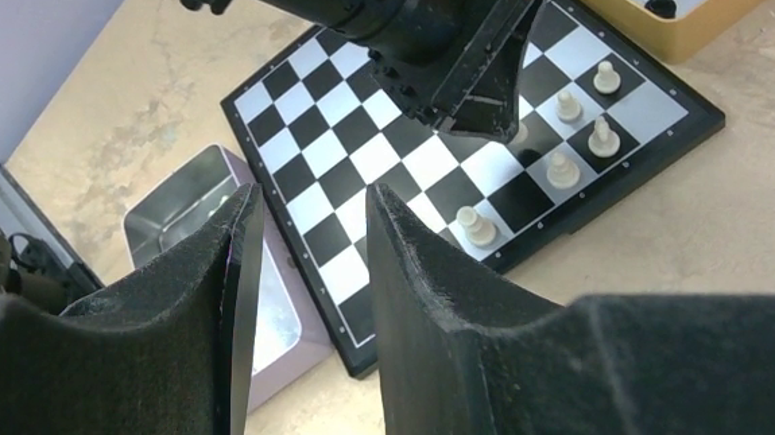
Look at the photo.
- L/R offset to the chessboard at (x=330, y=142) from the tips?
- right: 0.011 m
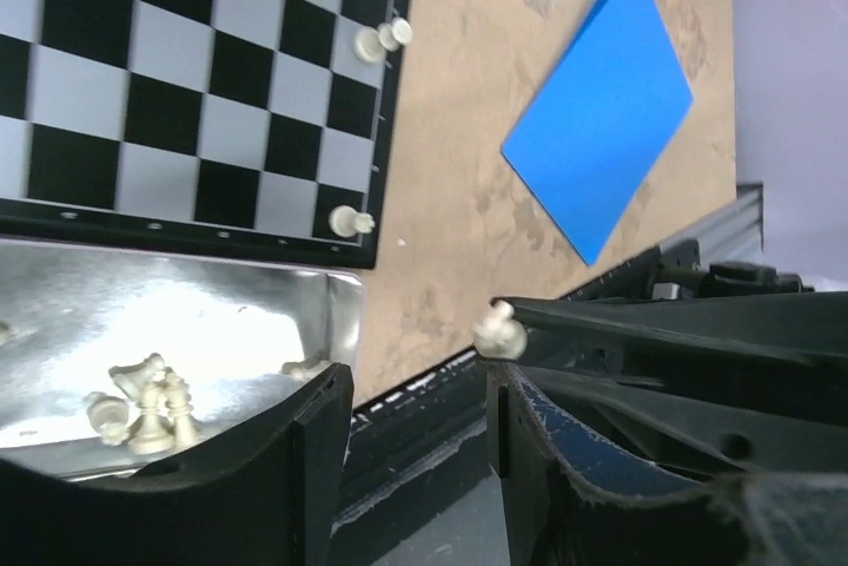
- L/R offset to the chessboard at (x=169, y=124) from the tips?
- left: 0.127 m
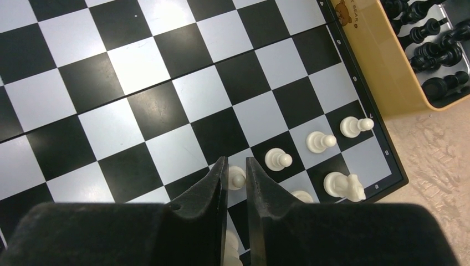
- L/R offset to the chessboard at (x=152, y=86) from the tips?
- left: 0.056 m
